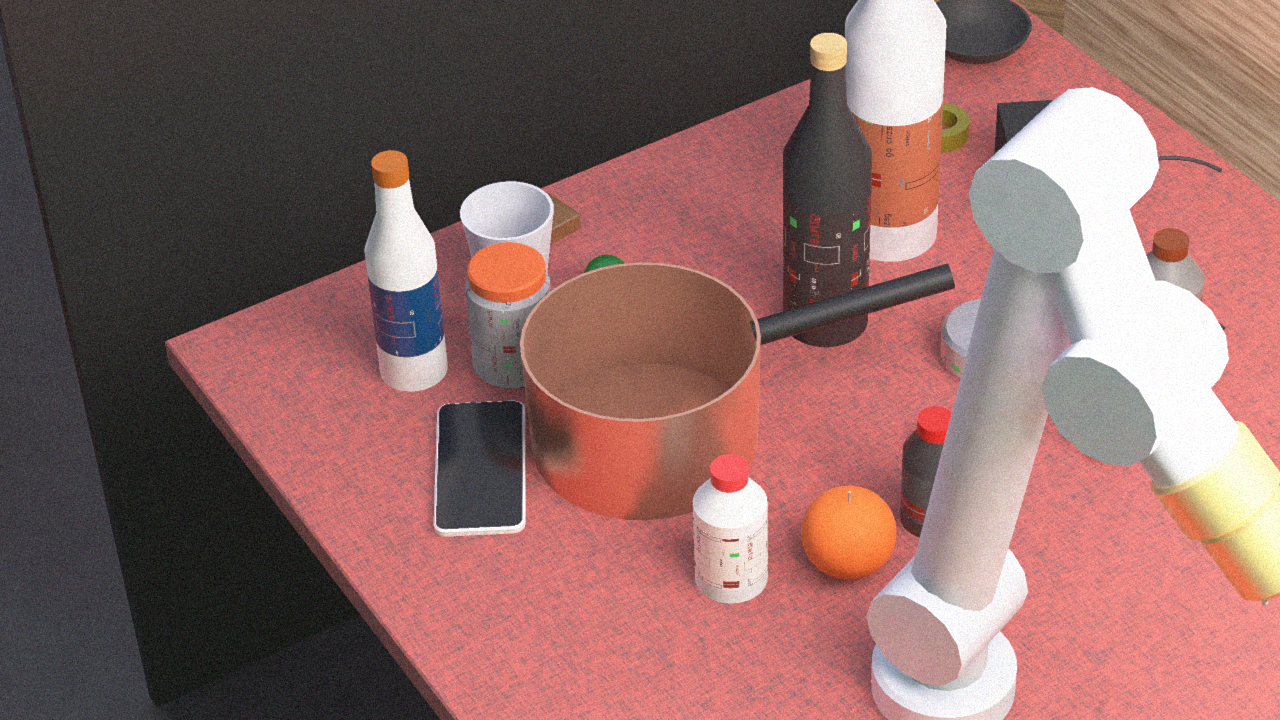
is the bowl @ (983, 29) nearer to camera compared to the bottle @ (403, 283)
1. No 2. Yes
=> 1. No
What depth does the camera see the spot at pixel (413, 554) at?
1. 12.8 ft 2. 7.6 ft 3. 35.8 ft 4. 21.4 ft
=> 2. 7.6 ft
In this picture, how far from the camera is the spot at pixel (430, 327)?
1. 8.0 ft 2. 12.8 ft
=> 1. 8.0 ft
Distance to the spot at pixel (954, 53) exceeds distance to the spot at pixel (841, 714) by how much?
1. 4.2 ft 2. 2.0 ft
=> 2. 2.0 ft
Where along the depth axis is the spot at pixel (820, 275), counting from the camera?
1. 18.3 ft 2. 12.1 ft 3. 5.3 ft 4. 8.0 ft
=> 4. 8.0 ft
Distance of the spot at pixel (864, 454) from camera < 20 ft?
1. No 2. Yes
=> 2. Yes
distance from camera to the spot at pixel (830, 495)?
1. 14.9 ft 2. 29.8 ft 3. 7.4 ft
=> 3. 7.4 ft
